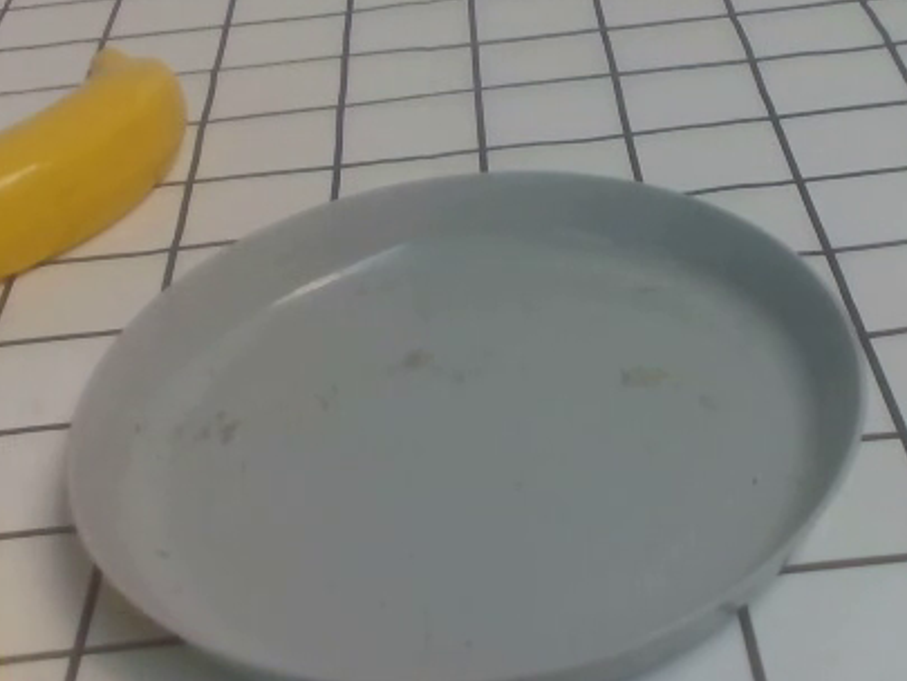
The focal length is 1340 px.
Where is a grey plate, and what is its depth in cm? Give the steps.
Location: (464, 435)
Opposite edges: (69, 478), (863, 409)
Apparent size = √((863 - 69)² + (478 - 409)²) = 797 px
Physical size ≈ 18.2 cm
Distance = focal length × physical size / apparent size = 1340 × 18.2 / 797 = 30.6 cm
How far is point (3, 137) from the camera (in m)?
0.40
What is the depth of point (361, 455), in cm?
32.8
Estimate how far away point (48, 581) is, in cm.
30.7
